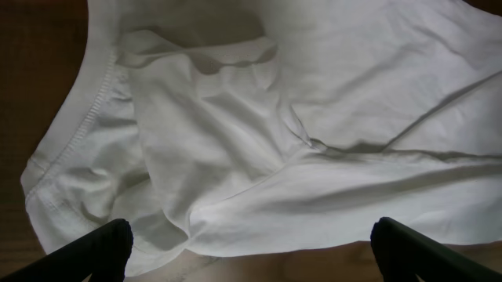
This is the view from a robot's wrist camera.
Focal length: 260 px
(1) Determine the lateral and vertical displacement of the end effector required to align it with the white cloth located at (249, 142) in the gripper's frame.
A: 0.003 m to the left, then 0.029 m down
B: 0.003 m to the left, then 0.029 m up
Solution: A
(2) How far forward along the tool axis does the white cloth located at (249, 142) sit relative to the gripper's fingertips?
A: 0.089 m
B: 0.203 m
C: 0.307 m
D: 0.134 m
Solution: D
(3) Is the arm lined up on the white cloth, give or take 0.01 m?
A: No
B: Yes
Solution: A
